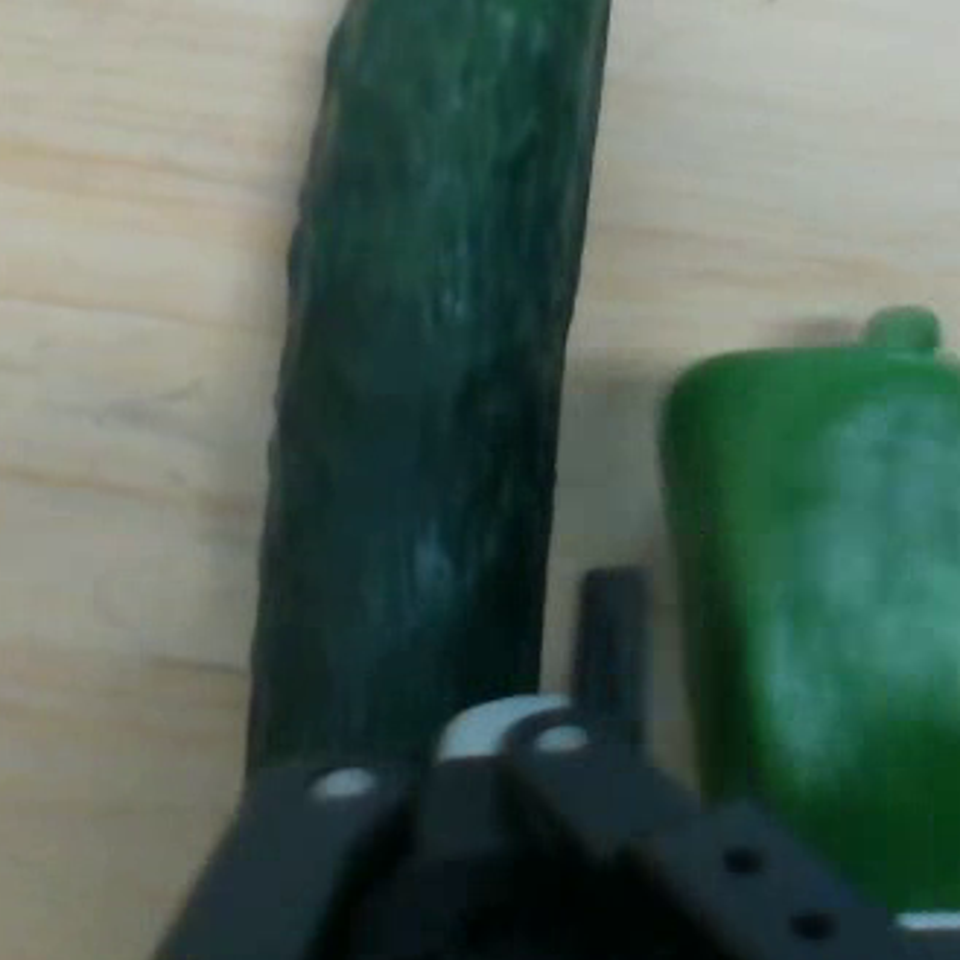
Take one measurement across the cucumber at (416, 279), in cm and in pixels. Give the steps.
True span ≈ 4.0 cm
Edges: (288, 266), (576, 297)
Span in the image = sqrt((576 - 288)^2 + (297 - 266)^2) = 290 px
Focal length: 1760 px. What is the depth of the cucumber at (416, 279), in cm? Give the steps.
Depth = focal length * true span / span in the image = 1760 * 4.0 / 290 = 24.3 cm
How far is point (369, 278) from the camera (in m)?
0.233
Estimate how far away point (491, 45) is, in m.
0.239
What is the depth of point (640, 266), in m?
0.272
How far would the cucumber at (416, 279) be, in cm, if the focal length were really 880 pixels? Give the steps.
Depth = focal length * true span / span in the image = 880 * 4.0 / 290 = 12.1 cm
